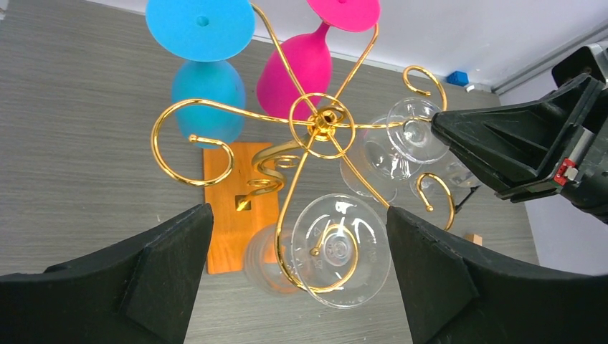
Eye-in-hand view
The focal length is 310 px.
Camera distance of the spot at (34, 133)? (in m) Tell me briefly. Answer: The z-distance from the camera to the spot at (34, 133) is 0.442 m.
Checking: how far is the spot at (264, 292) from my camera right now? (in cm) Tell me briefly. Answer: The distance from the camera to the spot at (264, 292) is 49.4 cm.
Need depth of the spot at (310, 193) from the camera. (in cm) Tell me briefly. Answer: The spot at (310, 193) lies at roughly 57.7 cm from the camera.
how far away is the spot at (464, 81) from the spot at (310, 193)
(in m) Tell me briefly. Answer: Measured in 3D, the distance from the spot at (310, 193) to the spot at (464, 81) is 0.562 m.
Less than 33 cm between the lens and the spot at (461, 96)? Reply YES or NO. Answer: NO
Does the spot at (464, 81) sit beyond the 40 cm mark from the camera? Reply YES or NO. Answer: YES
